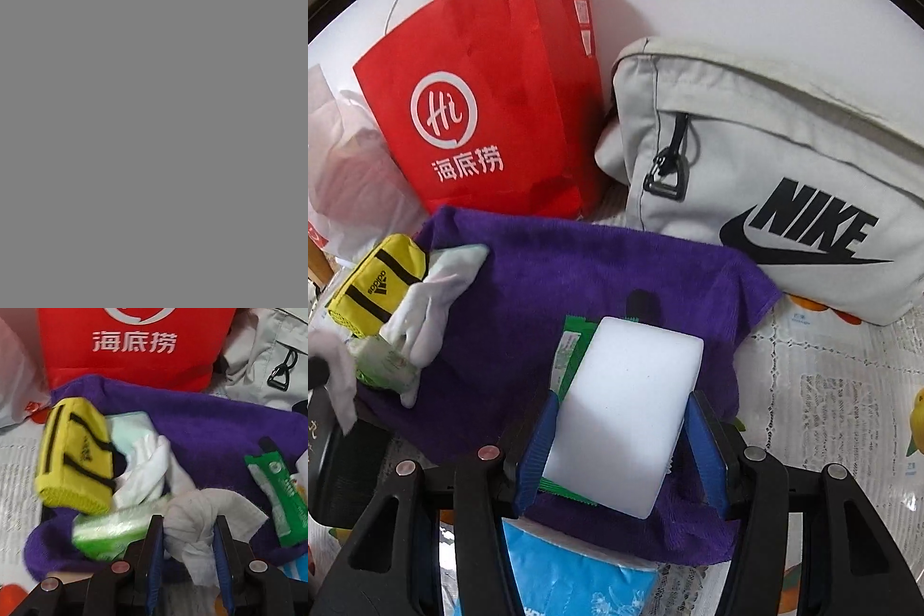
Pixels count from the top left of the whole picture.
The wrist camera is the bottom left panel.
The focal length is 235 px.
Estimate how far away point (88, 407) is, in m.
0.206
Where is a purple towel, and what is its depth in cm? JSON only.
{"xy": [221, 430], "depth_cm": 31.4}
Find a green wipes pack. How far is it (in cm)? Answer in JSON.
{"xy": [104, 533], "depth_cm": 14.6}
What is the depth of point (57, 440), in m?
0.156
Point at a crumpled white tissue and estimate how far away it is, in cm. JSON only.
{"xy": [207, 514], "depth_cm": 11.9}
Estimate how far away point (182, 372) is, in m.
0.292
